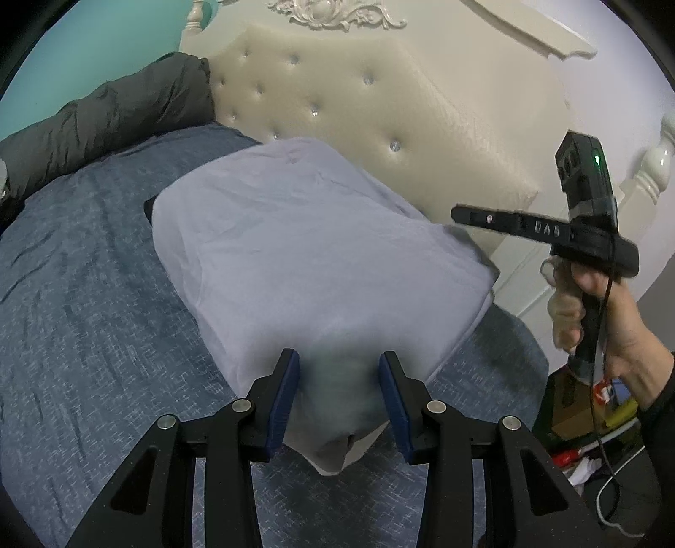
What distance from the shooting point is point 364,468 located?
0.689 feet

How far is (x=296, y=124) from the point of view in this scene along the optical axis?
472 mm

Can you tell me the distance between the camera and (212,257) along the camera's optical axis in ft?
0.55

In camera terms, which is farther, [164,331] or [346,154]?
[346,154]

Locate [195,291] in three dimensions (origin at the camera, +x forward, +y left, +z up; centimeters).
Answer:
(16.2, 9.7, -0.1)

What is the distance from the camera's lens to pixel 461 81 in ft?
0.89

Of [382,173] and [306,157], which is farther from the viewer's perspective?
[382,173]

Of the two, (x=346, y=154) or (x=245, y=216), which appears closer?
(x=245, y=216)

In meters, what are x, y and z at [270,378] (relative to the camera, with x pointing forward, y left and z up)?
(0.090, 0.024, -0.032)

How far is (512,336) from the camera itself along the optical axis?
0.35m

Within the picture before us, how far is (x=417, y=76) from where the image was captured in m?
0.30

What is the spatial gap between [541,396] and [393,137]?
48.7 centimetres

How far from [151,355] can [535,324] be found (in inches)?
23.50

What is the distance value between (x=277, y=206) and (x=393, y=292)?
0.407ft

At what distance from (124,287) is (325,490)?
341 millimetres

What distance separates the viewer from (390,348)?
0.13 meters

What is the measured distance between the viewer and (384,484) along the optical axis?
0.659 ft
